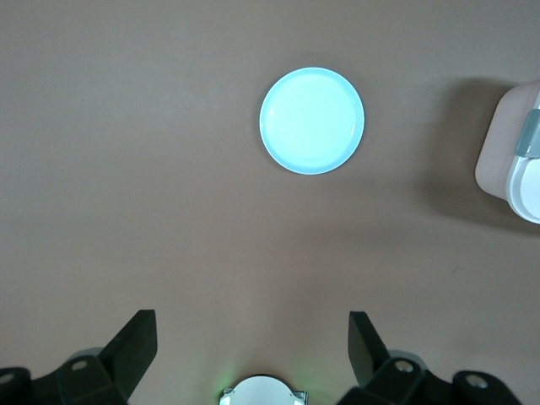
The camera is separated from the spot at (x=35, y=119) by 61.1 centimetres.
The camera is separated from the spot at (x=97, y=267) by 67.5 centimetres.
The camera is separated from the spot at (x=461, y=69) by 57.2 centimetres.
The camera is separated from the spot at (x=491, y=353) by 69.5 centimetres.
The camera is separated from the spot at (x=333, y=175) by 61.9 centimetres.
